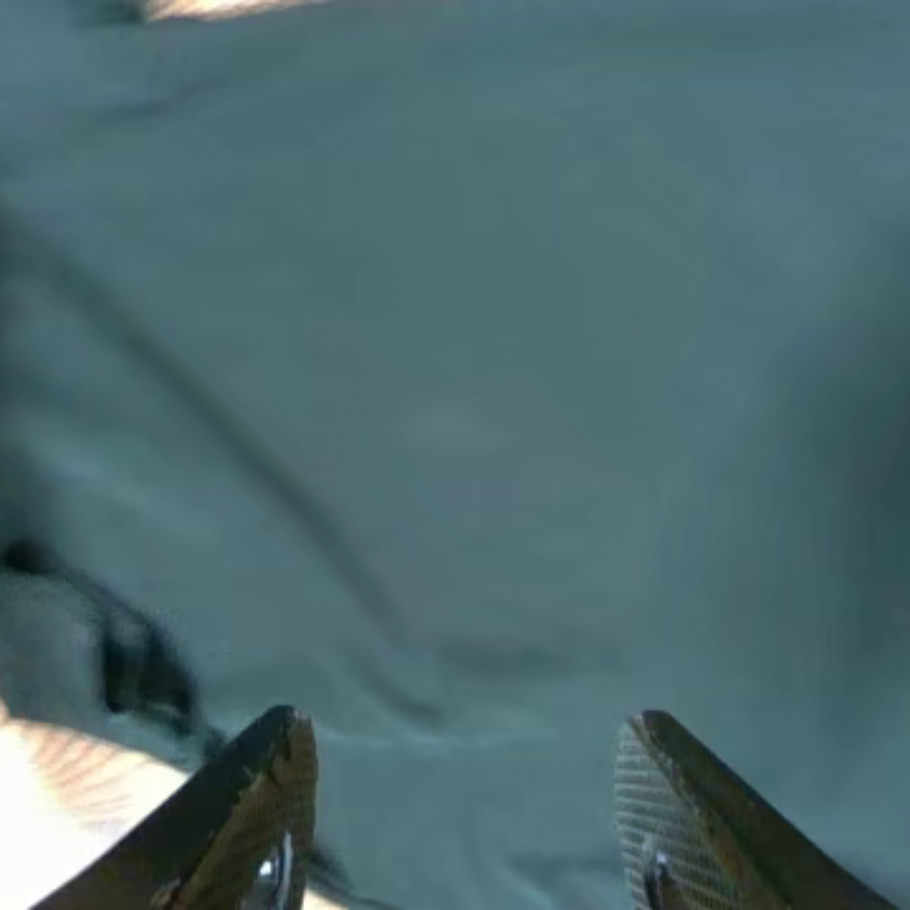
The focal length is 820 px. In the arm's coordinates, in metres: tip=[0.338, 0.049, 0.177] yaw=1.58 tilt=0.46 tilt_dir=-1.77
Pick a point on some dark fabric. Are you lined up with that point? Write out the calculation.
Dark fabric: pixel (602, 357)
Where the gripper would land: (731, 384)
Offset right in the picture ~ -0.042 m
Offset up in the picture ~ 0.004 m
Picture right, in the arm's axes = (cos(yaw), sin(yaw)) = (cos(1.58), sin(1.58)) = (-0.009, 1.000)
Picture up, in the arm's axes = (-sin(yaw), cos(yaw)) = (-1.000, -0.009)
Move = offset right * picture right + offset up * picture up = -0.042 * (-0.009, 1.000) + 0.004 * (-1.000, -0.009) = (-0.004, -0.042) m
New position = tip + move = (0.338, 0.049) + (-0.004, -0.042) = (0.334, 0.007) m
Length of the move = sqrt((-0.004)**2 + (-0.042)**2) = 0.042 m
Lined up (within 0.02 m)? 0.042 >= 0.02, so no
